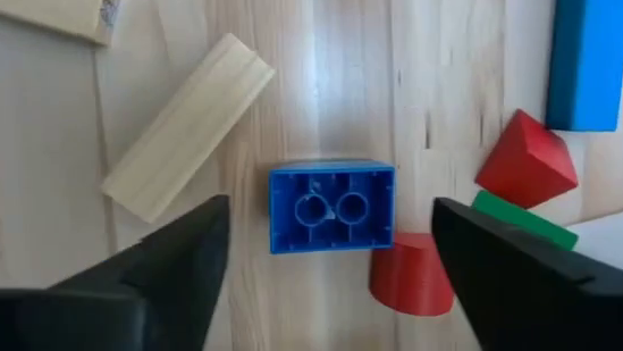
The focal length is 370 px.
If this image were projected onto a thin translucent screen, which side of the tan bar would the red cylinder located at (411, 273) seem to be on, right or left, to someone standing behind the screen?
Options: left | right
left
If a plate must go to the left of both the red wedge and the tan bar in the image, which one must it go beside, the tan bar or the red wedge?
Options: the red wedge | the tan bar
the tan bar
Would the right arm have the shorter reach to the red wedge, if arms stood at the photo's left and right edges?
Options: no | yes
yes
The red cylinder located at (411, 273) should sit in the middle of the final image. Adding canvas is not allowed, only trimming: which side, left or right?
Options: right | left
left
